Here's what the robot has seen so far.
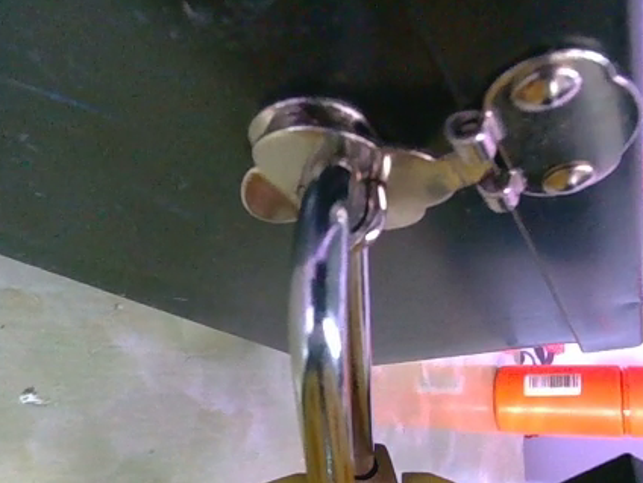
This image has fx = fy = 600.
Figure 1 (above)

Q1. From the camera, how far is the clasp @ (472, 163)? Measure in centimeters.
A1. 6.5

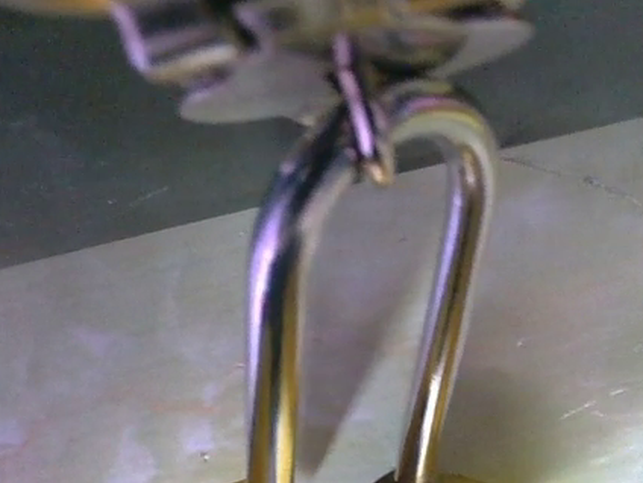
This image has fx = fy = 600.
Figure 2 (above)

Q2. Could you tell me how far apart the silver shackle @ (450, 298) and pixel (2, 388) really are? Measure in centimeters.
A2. 8.0

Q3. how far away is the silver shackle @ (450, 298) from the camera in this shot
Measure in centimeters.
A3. 8.5

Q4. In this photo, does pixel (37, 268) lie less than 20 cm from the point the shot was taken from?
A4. yes

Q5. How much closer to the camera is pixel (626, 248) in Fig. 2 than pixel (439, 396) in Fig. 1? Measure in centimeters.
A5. 23.4

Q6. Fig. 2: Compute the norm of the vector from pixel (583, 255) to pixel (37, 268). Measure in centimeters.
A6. 9.1

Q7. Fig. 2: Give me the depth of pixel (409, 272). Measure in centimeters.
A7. 9.4

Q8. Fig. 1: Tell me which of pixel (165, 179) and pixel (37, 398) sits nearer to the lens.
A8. pixel (165, 179)

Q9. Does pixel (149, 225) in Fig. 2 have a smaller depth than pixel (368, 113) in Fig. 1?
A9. no

